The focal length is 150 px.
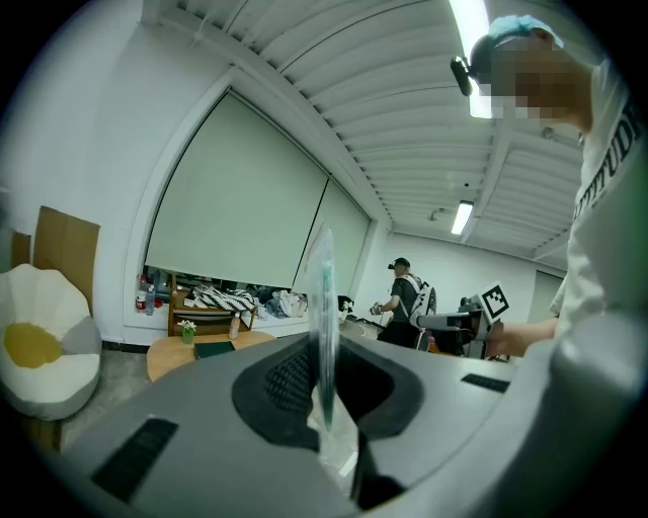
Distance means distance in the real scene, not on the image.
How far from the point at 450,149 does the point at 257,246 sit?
2.554 meters

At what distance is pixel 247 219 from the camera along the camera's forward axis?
1503mm

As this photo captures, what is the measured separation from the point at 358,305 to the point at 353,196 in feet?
8.412

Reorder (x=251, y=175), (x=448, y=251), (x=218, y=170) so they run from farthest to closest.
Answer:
(x=448, y=251)
(x=251, y=175)
(x=218, y=170)

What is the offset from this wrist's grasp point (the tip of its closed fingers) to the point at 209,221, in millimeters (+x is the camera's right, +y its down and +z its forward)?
(-1080, -415, 1108)

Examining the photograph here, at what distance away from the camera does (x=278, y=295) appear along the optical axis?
2051 mm

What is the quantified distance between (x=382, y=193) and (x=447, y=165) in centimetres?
147.5

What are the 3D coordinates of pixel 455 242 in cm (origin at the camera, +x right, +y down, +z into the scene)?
(333.2, -43.7, 317.0)

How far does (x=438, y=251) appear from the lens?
346.4 centimetres

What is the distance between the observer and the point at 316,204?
2201 millimetres

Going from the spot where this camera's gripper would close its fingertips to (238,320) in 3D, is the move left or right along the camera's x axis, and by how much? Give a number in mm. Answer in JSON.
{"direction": "left", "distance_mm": 653}

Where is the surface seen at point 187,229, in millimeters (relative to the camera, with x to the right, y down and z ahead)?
(-1207, -271, 1085)

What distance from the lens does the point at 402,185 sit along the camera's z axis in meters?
2.402

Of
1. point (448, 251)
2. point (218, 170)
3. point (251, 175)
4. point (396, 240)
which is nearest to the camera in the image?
point (218, 170)

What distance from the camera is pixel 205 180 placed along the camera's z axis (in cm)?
109.1

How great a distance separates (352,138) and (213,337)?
2672 millimetres

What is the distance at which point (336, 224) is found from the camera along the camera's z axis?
2679mm

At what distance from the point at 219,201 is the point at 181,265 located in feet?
2.264

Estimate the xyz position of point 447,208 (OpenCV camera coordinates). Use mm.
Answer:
(2420, -996, 2447)

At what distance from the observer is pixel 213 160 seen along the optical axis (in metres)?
1.084

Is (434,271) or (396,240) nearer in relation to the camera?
(434,271)

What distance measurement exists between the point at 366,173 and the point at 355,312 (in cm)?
311.1

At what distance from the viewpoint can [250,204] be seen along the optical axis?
1.489 m

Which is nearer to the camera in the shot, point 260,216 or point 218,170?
point 218,170

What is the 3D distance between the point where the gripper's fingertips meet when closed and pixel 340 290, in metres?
3.264

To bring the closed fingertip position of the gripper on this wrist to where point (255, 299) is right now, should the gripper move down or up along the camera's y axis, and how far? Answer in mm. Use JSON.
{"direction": "down", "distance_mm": 480}

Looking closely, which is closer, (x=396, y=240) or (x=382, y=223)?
(x=382, y=223)
